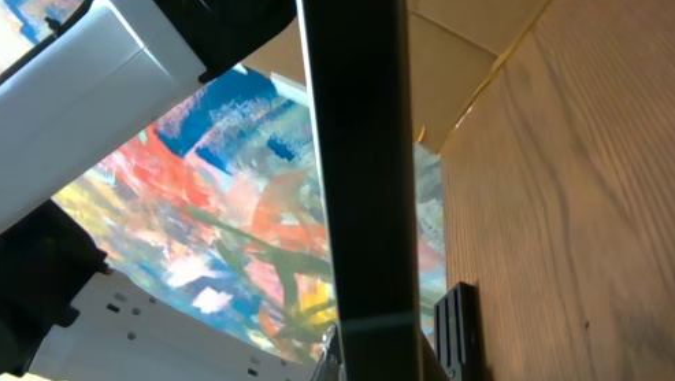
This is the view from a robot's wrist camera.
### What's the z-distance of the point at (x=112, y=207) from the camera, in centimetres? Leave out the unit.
112

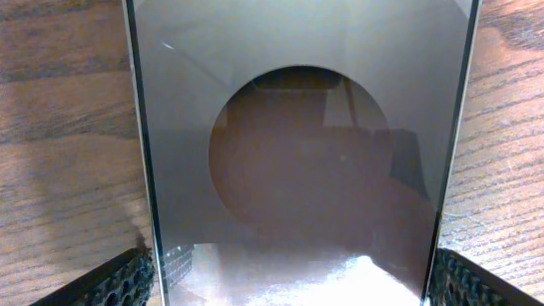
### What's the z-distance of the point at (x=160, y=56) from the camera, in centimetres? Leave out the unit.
8

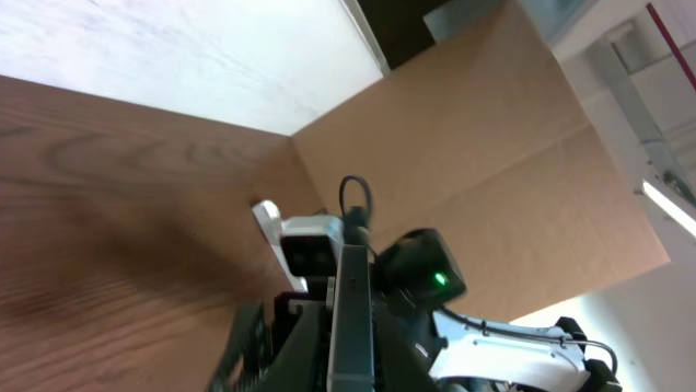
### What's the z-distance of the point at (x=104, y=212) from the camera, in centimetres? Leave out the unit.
43

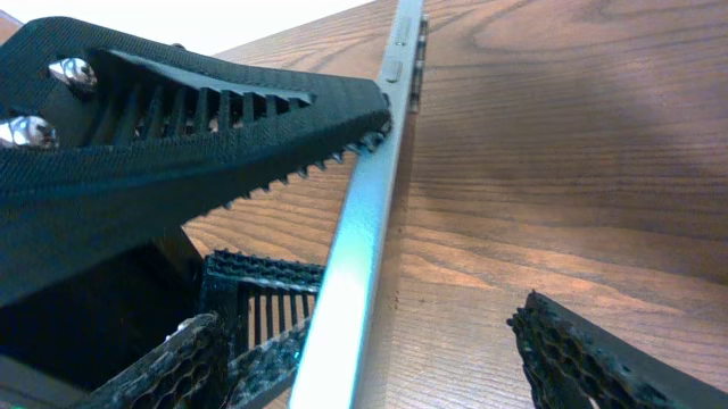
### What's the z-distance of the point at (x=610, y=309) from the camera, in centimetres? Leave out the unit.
23

